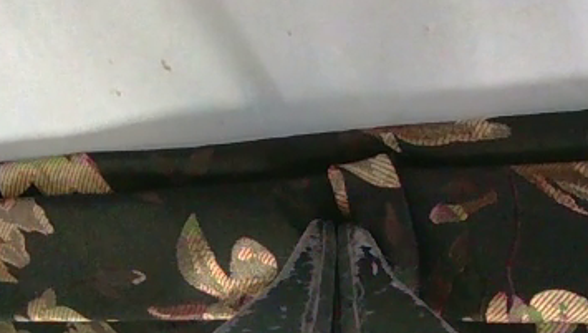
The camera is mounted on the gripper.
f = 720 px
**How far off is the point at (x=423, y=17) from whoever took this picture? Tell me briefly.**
The depth is 5.1 inches.

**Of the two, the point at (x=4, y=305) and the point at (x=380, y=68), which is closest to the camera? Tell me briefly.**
Pretty sure it's the point at (x=380, y=68).

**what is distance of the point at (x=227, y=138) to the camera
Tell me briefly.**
I'd estimate 6.0 inches.

